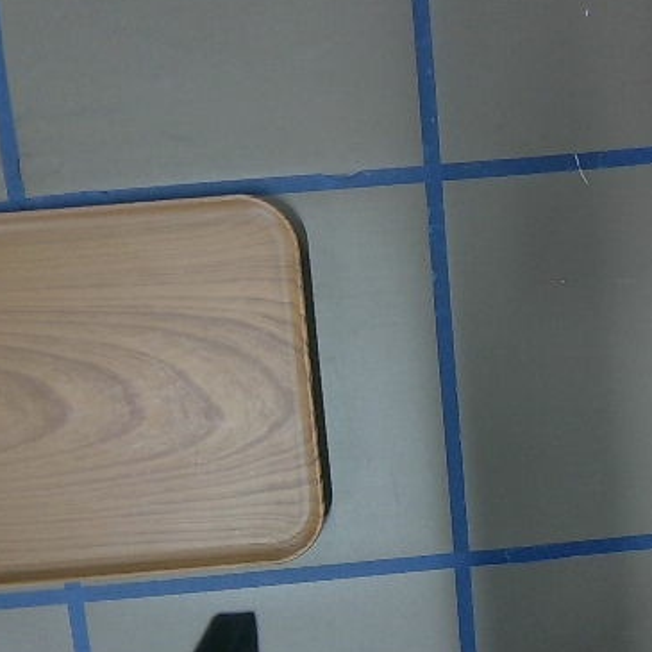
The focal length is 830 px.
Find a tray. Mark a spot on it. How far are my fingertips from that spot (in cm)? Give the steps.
Where the fingertips would meet: pixel (504, 630), depth ≈ 16.0 cm
Tray: pixel (88, 376), depth ≈ 50.0 cm
Ahead = object depth - fingertip depth = 50.0 - 16.0 = 34.0 cm
Right of the fingertips ≈ -22.5 cm
Down from the fingertips ≈ -3.2 cm
Distance = sqrt(ahead^2 + right^2 + down^2) = sqrt(34.0^2 + (-22.5)^2 + (-3.2)^2) = 40.9 cm
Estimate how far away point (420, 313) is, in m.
0.504
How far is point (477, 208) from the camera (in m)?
0.496
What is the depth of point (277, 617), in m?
0.527
